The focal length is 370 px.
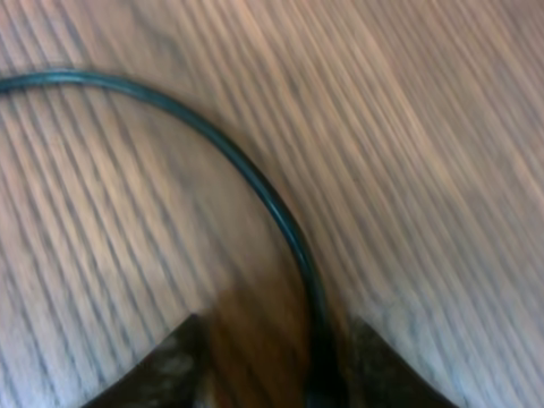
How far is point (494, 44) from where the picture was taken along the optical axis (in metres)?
0.12

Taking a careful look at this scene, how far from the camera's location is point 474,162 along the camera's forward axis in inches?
4.24

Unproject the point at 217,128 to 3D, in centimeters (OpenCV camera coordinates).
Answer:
(-1.6, -2.2, 10.8)

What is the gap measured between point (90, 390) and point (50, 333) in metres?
0.02

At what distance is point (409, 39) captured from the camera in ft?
0.38

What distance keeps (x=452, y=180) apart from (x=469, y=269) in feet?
0.09

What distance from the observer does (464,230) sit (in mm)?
104

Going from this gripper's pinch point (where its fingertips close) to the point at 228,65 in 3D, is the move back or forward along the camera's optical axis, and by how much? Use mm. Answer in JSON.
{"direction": "forward", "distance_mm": 18}

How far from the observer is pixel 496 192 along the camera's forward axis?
0.348 feet

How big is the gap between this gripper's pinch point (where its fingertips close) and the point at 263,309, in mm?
8

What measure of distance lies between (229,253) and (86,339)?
0.04 metres

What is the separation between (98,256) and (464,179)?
0.11 meters

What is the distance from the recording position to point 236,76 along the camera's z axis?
0.368 ft

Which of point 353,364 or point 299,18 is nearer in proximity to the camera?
point 353,364

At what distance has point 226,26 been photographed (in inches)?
4.53

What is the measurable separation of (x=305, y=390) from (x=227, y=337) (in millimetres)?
25

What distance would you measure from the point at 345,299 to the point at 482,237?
4.4 centimetres

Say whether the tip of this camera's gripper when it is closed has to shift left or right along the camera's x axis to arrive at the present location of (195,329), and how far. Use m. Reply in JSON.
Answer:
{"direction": "left", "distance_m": 0.019}

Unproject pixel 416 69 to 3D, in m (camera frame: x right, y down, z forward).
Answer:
(0.045, -0.042, 0.113)

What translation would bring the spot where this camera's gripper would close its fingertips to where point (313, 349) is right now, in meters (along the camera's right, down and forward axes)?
(0.009, 0.005, 0.003)

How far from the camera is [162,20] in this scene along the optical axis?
11.5 centimetres

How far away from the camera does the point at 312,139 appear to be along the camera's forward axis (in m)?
0.11

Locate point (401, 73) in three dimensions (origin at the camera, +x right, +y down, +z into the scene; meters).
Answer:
(0.040, -0.041, 0.113)
